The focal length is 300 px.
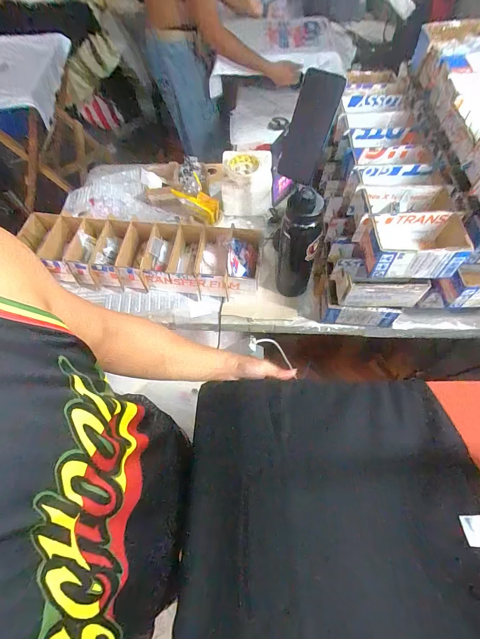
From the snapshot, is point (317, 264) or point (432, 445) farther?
point (317, 264)

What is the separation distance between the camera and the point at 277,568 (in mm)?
389

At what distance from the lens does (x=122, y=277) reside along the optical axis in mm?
746

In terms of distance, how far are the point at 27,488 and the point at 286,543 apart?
1.134 feet

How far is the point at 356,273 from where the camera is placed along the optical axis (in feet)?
2.081

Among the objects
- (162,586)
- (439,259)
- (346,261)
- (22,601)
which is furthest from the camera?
(346,261)

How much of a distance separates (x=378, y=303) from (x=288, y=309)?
0.202 m

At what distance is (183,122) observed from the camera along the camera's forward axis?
1.463 m

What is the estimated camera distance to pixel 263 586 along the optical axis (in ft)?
1.244

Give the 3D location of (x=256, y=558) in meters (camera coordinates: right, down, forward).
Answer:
(0.021, 0.315, 0.398)

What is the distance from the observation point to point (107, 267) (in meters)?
0.730

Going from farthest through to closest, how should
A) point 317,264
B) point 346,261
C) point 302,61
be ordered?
point 302,61, point 317,264, point 346,261

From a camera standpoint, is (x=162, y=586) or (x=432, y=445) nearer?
(x=162, y=586)

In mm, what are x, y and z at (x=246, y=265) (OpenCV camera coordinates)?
(17, -133, 751)

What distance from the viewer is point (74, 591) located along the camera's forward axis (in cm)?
21.5

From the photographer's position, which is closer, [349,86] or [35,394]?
[35,394]

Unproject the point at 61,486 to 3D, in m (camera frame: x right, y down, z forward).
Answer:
(-0.125, 0.118, 0.213)

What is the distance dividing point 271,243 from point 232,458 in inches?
21.74

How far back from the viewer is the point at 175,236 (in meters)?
0.793

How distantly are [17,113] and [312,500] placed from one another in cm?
194.8

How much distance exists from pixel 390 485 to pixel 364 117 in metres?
0.823

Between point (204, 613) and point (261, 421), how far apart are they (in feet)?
0.778

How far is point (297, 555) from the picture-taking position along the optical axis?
394mm
